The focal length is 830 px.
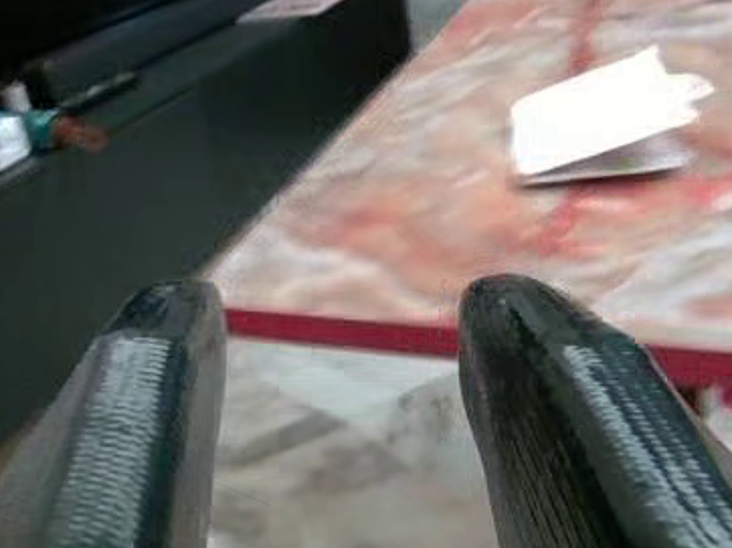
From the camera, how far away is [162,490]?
0.059m

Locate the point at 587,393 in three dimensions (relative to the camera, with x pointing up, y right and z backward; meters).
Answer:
(-0.010, 0.018, -0.070)

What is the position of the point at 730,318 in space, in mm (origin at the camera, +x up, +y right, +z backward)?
(-17, 142, -336)

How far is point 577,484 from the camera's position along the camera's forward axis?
0.217ft

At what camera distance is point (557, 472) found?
0.231ft

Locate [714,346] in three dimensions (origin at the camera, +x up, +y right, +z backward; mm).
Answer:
(-27, 130, -324)

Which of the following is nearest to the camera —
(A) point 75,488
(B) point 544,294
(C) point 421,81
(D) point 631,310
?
(A) point 75,488

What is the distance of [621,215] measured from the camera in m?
0.423

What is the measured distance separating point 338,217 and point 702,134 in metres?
0.219

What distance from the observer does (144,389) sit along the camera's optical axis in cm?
6.5

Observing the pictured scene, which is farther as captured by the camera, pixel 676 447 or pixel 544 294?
pixel 544 294

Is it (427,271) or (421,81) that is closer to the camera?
(427,271)

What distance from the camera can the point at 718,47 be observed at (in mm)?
636

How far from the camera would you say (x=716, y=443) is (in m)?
0.067

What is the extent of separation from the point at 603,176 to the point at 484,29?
0.383 meters

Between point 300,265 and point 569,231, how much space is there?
5.33 inches

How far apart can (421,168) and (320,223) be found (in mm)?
86

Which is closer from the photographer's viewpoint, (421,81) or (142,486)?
(142,486)

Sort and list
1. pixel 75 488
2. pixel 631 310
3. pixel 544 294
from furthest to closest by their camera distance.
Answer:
pixel 631 310, pixel 544 294, pixel 75 488

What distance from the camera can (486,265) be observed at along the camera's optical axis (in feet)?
1.305

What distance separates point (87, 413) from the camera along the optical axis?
2.48 inches

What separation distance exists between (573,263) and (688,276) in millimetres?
49

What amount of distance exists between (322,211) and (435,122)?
0.488ft
